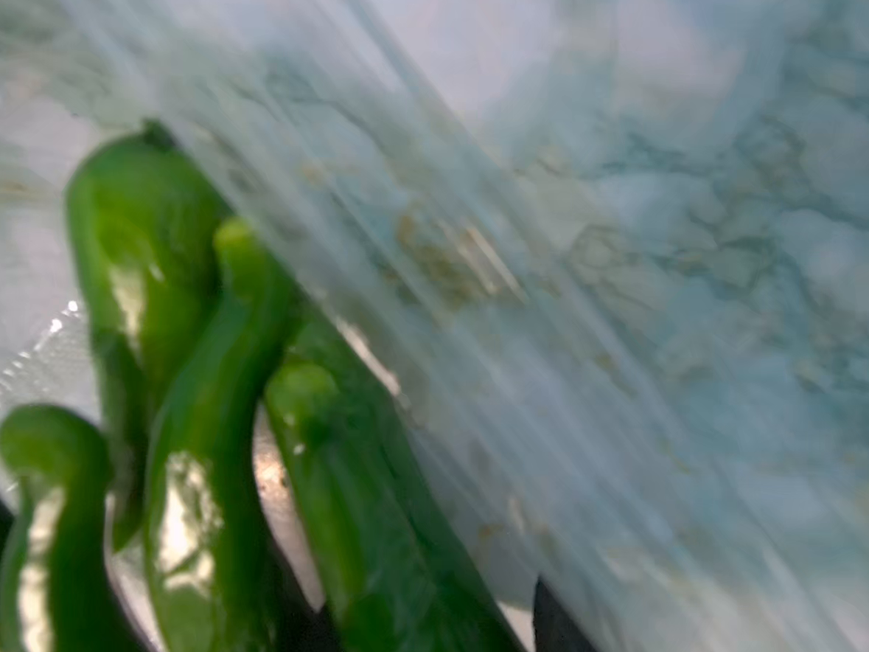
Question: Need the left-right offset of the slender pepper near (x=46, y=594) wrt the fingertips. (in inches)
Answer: 2.1 inches to the left or so.

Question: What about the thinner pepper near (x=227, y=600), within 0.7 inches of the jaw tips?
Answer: No.

